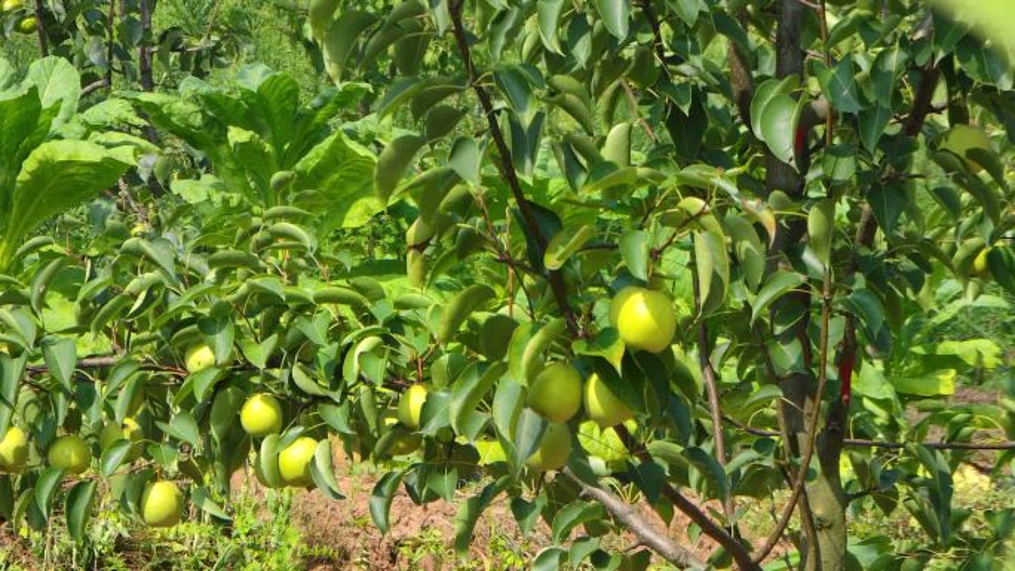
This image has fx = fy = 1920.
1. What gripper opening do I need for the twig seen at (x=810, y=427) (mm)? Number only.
11
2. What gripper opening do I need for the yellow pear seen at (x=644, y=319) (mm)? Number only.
72
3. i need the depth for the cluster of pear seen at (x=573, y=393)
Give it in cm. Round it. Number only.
195
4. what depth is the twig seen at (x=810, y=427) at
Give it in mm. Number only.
2219
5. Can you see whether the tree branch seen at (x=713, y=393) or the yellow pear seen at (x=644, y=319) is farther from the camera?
tree branch
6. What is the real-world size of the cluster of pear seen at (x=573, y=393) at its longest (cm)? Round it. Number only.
23
